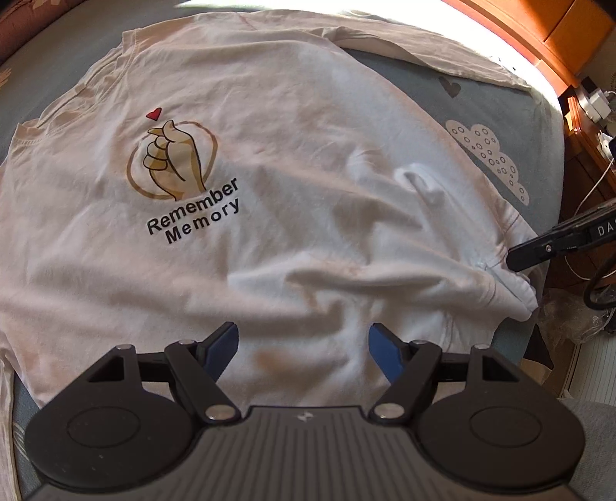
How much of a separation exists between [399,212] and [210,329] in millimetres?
167

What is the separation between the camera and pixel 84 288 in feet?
0.58

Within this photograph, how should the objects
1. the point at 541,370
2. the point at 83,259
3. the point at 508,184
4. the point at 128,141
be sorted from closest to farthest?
the point at 83,259 → the point at 128,141 → the point at 508,184 → the point at 541,370

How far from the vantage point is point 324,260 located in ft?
0.67

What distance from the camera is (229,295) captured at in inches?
7.54

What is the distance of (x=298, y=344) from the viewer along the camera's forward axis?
18.8 cm

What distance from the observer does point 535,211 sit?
0.871ft

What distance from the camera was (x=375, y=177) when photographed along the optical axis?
22.6 centimetres

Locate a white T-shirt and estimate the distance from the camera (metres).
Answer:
[293,162], 0.222 metres

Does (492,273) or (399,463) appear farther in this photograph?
(492,273)

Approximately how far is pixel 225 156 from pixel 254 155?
0.96 inches

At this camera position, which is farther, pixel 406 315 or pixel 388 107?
pixel 388 107

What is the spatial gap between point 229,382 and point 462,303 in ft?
0.58

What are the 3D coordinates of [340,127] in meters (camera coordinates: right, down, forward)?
(0.032, -0.121, 0.243)

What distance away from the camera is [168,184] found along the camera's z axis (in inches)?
8.27

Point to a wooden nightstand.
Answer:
(578, 127)

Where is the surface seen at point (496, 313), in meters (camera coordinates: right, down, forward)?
(0.156, 0.044, 0.195)

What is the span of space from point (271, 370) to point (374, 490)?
152mm

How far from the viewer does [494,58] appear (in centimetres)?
34.6
